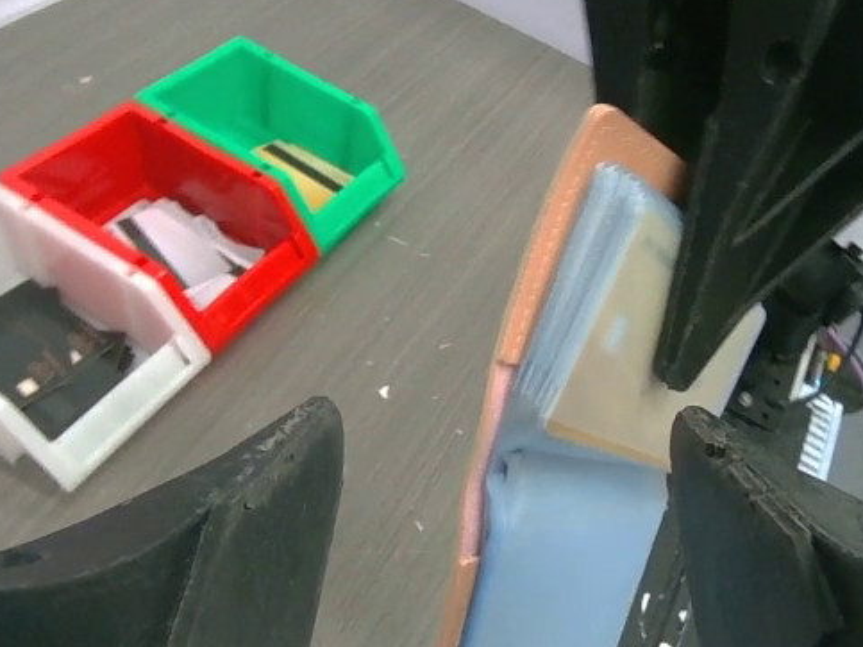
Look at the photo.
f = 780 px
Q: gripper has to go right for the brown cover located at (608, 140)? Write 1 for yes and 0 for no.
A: 1
